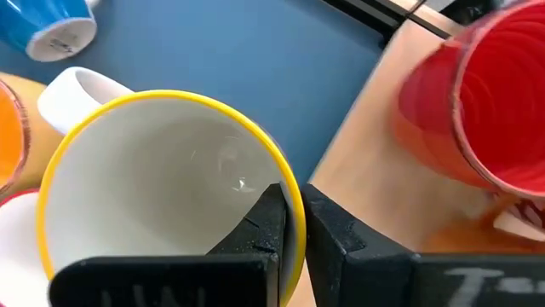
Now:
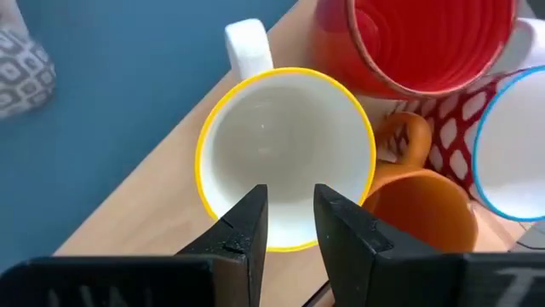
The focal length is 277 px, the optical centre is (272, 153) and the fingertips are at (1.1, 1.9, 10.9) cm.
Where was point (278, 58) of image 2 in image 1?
[356, 149]
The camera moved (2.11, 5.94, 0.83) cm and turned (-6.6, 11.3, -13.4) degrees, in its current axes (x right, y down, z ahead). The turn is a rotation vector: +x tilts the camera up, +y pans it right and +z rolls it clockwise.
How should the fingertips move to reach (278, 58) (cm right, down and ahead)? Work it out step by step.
In image 1: (356, 149)
Lens distortion: small
Corrected for the turn = (356, 149) rotated by (6.6, -11.3, 13.4) degrees = (302, 131)
Shift in y = 131 − 58 = 73 px
Pixels from centre = 131 − 153 = -22 px
Depth = (focal length × move down − pixels from centre × move ahead) ÷ shift = (277 × 5.94 − (-22) × 0.83) ÷ 73 = (1645.38 − (-18.26)) ÷ 73 = 1663.64 ÷ 73 = 22.8 cm
Right of the camera = (x − centre x) × depth ÷ focal length = (278 − 272) × 22.8 ÷ 277 = 0.5 cm
Down from the camera = (y − centre y) × depth ÷ focal length = (58 − 153) × 22.8 ÷ 277 = -7.8 cm
Offset = (right, down, depth) − fingertips = (0.5, -7.8, 22.8) − (1.1, 1.9, 10.9) = (-0.6, -9.7, 11.9) cm
Between the fingers? no
